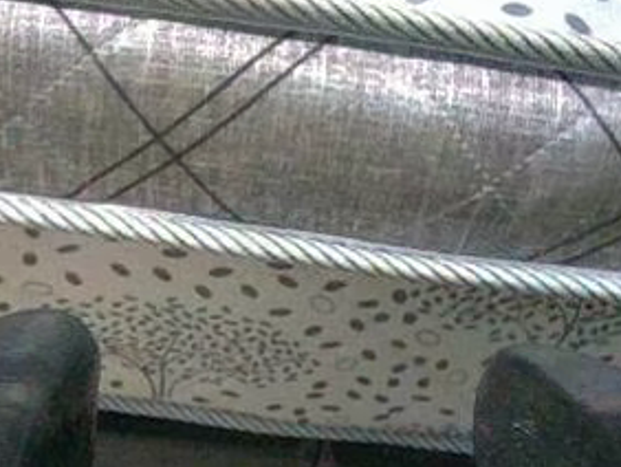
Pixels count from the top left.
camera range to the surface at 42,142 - 0.260m
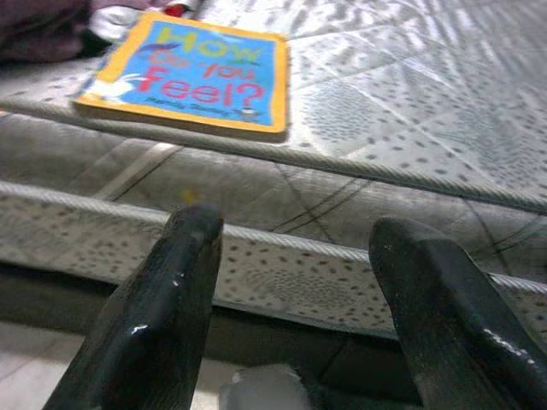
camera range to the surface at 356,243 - 0.287m
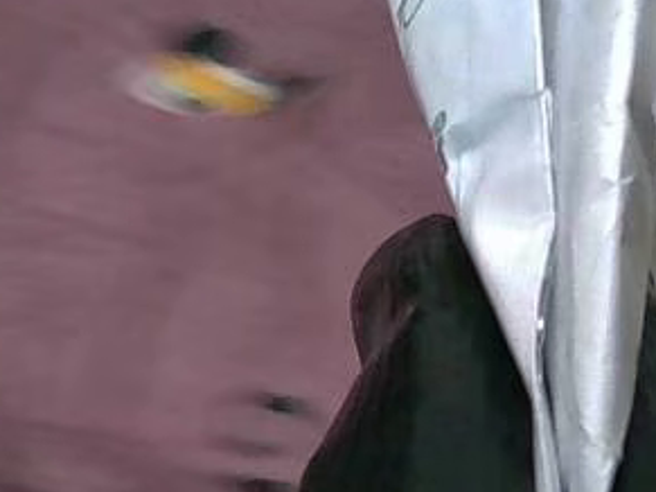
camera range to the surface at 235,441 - 0.471m
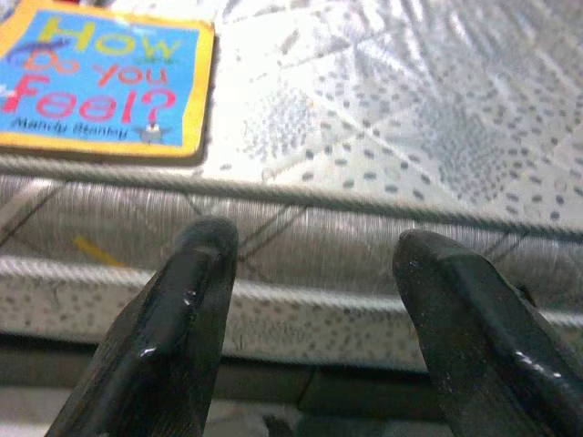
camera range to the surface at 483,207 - 0.248m
